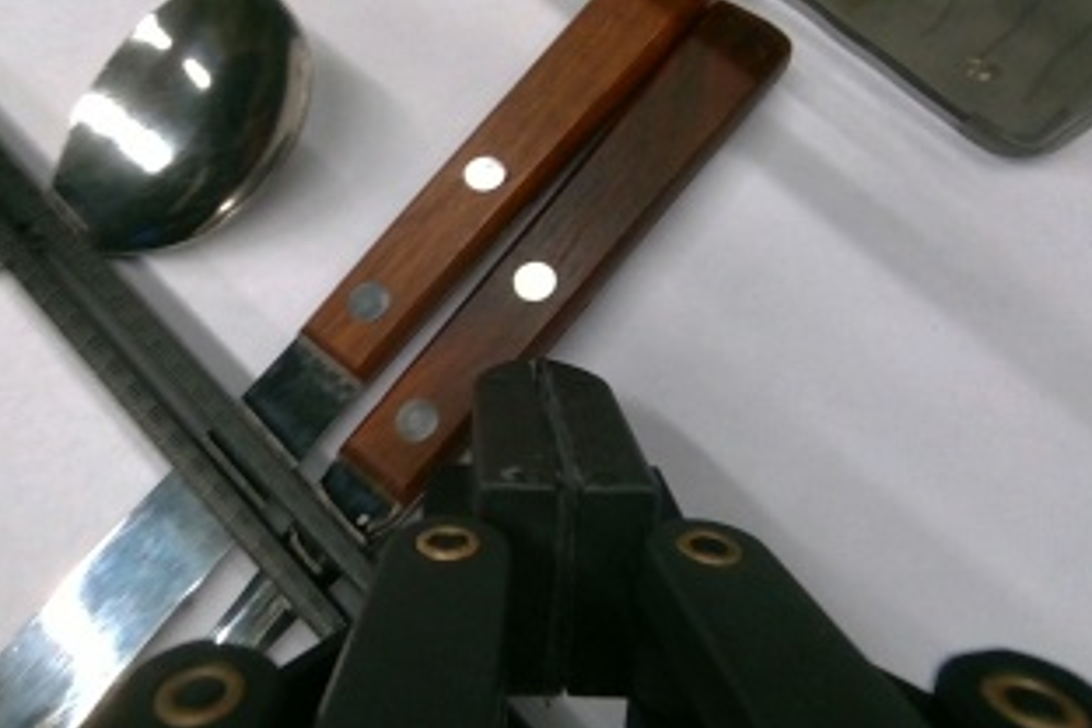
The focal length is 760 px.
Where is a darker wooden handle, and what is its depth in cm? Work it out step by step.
Location: (691, 103)
Edge pixels: (533, 223), (600, 279)
Apparent size = sqrt((600 - 533)**2 + (279 - 223)**2) = 87 px
Actual size ~ 1.3 cm
Distance = focal length * actual size / apparent size = 760 * 1.3 / 87 = 11.4 cm
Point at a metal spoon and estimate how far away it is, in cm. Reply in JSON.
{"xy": [187, 113], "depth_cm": 11.1}
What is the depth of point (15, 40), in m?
0.134
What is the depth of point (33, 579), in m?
0.108
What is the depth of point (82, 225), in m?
0.118
